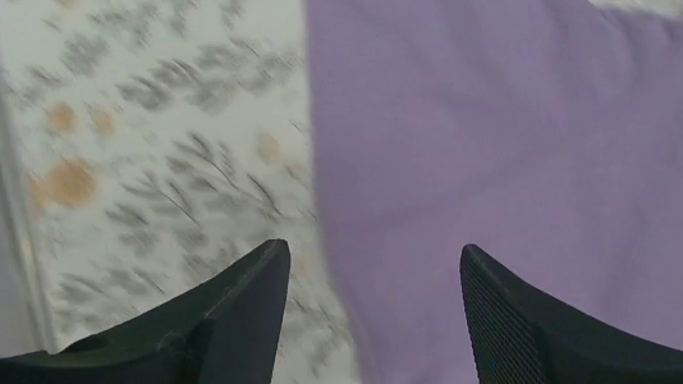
The separation between the fingertips and the lavender t-shirt at (608,149) measures 175mm.
